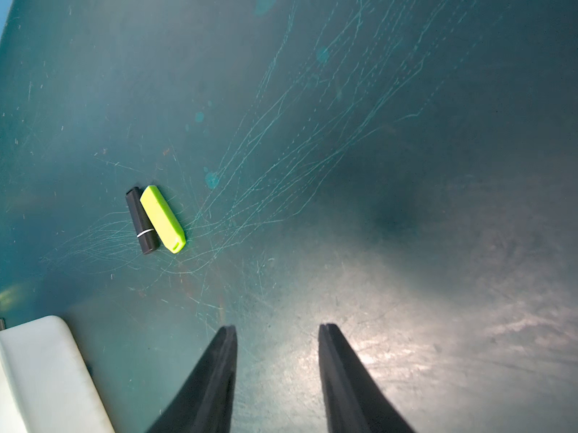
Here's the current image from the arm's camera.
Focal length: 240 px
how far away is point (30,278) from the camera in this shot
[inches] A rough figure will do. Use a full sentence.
Point (30,278) has a depth from the camera of 14 in.
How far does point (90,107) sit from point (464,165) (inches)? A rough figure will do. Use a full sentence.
The actual distance between point (464,165) and point (90,107) is close to 13 in.
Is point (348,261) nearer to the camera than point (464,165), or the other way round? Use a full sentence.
Of the two, point (464,165) and point (348,261), the one nearest the camera is point (464,165).
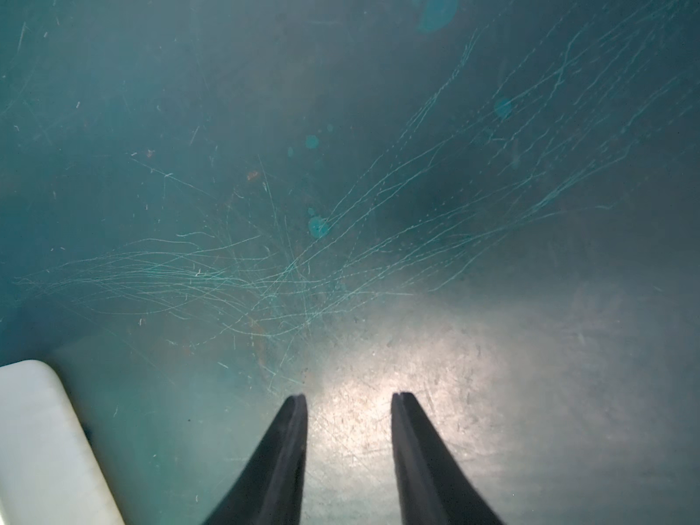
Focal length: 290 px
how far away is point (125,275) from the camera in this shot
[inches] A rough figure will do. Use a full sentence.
Point (125,275) has a depth from the camera of 9 in.
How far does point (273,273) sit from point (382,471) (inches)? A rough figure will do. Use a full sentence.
The actual distance between point (382,471) and point (273,273) is close to 5 in.
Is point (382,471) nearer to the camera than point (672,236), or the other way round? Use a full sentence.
Of the two, point (672,236) and point (382,471), the one nearest the camera is point (672,236).
